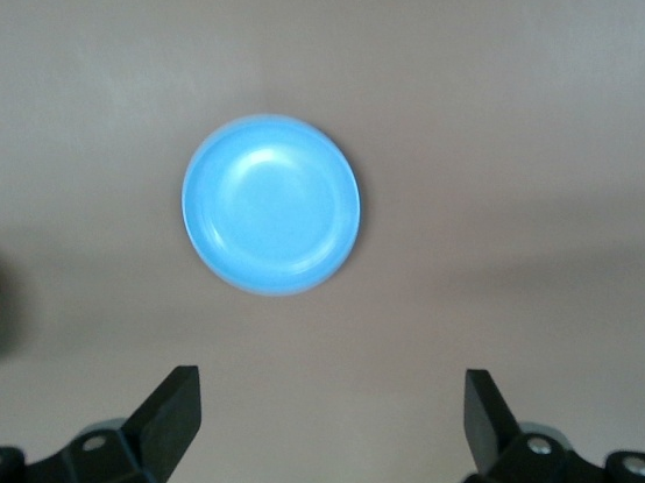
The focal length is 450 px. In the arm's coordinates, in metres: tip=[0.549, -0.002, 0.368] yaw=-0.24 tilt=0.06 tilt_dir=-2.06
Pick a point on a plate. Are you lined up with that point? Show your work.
Plate: at (271, 200)
Going straight down, the gripper lands at: (358, 212)
Gap right in the image ~ -0.100 m
Gap up in the image ~ 0.013 m
Image right, in the arm's axes = (cos(yaw), sin(yaw)) = (cos(-0.24), sin(-0.24)) = (0.971, -0.238)
Image up, in the arm's axes = (-sin(yaw), cos(yaw)) = (0.238, 0.971)
Move = gap right * image right + gap up * image up = -0.100 * (0.971, -0.238) + 0.013 * (0.238, 0.971) = (-0.094, 0.036) m
New position = tip + move = (0.549, -0.002) + (-0.094, 0.036) = (0.455, 0.034) m
Length of the move = sqrt((-0.094)**2 + 0.036**2) = 0.101 m
Lined up (within 0.02 m)? 0.101 >= 0.02, so no
